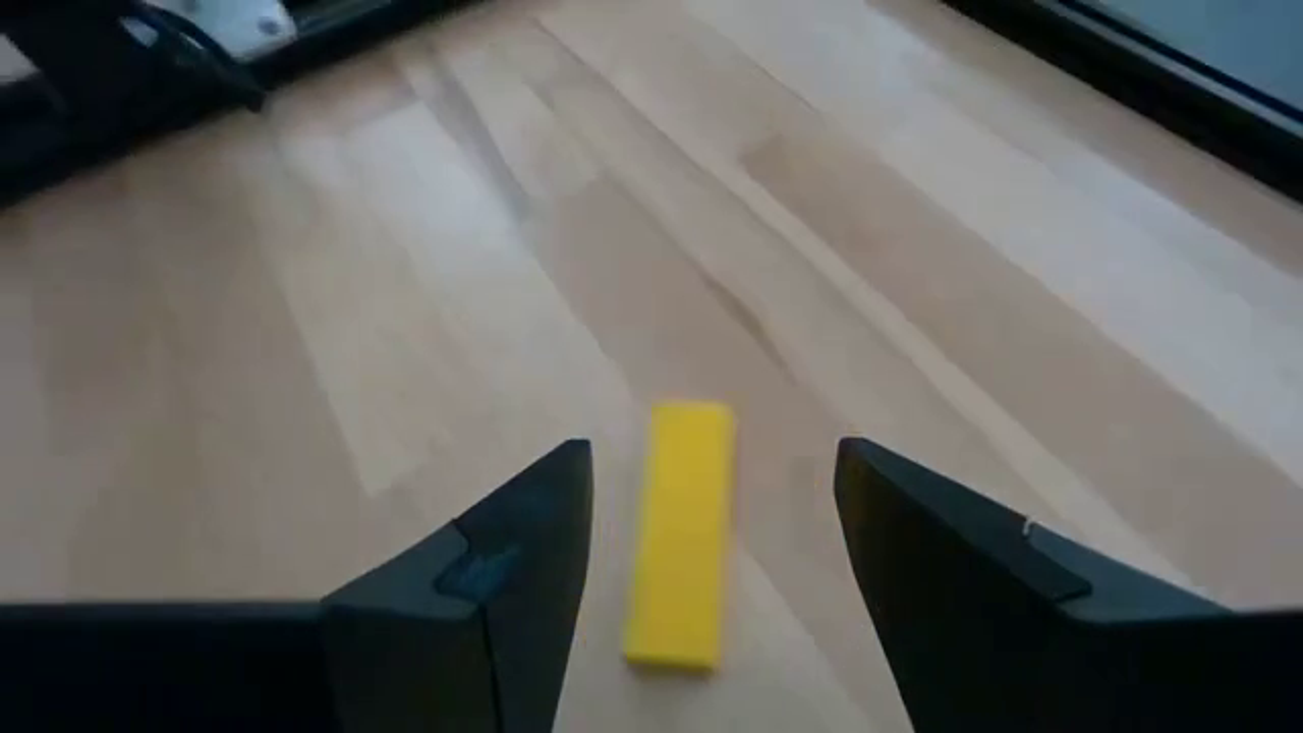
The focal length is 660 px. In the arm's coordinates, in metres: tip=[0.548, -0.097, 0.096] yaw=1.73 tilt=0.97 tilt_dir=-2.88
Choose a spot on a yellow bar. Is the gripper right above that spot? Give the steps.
Yellow bar: pixel (672, 632)
Spot straight below the gripper: (733, 622)
Error right in the picture ≈ -0.016 m
Error up in the picture ≈ -0.007 m
Picture right, in the arm's axes = (cos(yaw), sin(yaw)) = (cos(1.73), sin(1.73)) = (-0.159, 0.987)
Picture up, in the arm's axes = (-sin(yaw), cos(yaw)) = (-0.987, -0.159)
Move = error right × picture right + error up × picture up = -0.016 × (-0.159, 0.987) + (-0.007) × (-0.987, -0.159) = (0.009, -0.015) m
New position = tip + move = (0.548, -0.097) + (0.009, -0.015) = (0.557, -0.112) m
Distance to move = √(0.009² + (-0.015)²) = 0.017 m
Lined up (within 0.02 m)? 0.017 < 0.02, so yes
